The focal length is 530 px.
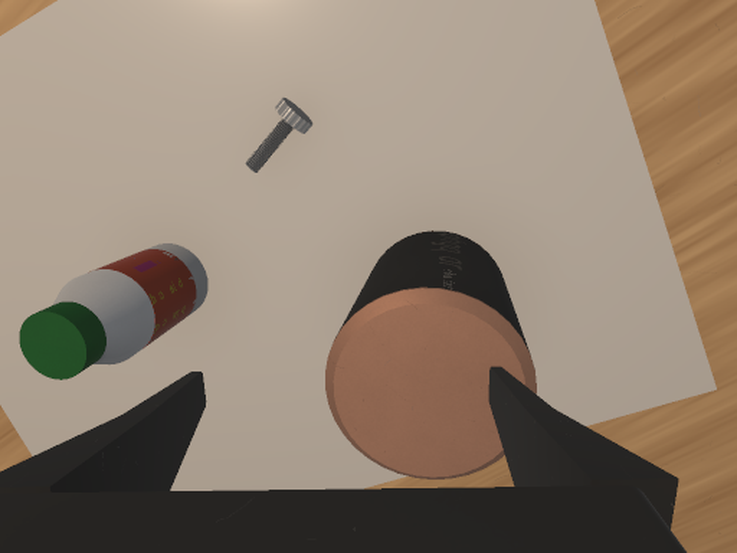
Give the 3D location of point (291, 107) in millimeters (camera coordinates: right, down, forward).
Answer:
(-37, -82, 254)

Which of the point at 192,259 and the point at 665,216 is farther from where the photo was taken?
the point at 192,259

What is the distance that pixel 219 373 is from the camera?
319 mm

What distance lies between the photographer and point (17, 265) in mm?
319

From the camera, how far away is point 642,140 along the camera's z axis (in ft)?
0.826

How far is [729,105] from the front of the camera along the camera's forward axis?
9.54 inches

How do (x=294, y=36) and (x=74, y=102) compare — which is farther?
(x=74, y=102)

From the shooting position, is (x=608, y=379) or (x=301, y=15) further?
(x=608, y=379)

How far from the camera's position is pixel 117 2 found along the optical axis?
268mm

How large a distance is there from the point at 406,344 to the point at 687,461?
0.709ft

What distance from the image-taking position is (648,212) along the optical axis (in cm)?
25.8

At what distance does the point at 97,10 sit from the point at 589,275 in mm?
288

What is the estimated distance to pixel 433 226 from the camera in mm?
275

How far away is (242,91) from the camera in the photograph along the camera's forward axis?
0.271 m

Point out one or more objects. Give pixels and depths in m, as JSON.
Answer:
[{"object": "bottle", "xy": [114, 311], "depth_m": 0.229}, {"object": "can", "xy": [426, 359], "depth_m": 0.177}, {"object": "bolt", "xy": [281, 133], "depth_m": 0.261}]

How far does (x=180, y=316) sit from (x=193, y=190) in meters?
0.069

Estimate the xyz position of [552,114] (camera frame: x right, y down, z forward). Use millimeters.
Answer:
(88, -78, 252)

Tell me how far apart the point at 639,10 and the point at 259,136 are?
0.189m
